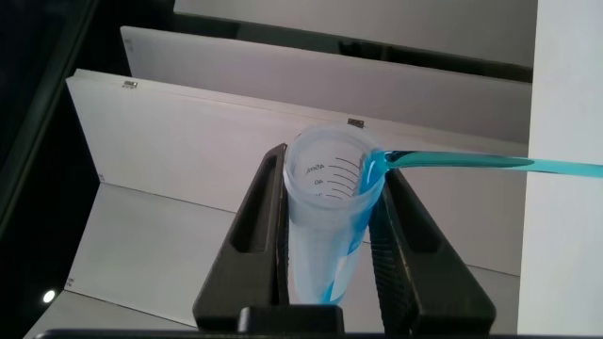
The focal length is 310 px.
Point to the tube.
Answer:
[326,221]

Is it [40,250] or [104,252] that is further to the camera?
[40,250]

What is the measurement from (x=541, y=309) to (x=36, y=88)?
109.79 inches

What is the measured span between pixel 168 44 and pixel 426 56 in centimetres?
109.3

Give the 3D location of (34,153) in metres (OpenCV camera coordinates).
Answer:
(-1.767, -0.099, 2.036)

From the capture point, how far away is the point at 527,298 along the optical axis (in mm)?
274

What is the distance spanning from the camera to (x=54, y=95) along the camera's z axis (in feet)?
6.654

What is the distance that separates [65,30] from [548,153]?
2660 millimetres

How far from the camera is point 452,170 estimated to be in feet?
2.679

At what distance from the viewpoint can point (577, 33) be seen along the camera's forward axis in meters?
0.281

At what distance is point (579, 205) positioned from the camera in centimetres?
23.8

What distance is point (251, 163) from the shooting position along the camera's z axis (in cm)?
94.7

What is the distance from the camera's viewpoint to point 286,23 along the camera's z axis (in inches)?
55.00

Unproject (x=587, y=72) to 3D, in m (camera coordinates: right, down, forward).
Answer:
(0.250, -0.082, 0.260)

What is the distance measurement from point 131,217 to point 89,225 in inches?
6.71

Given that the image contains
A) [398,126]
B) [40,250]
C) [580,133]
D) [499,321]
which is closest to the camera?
[580,133]

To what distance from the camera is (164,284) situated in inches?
40.74

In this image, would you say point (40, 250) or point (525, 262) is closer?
point (525, 262)
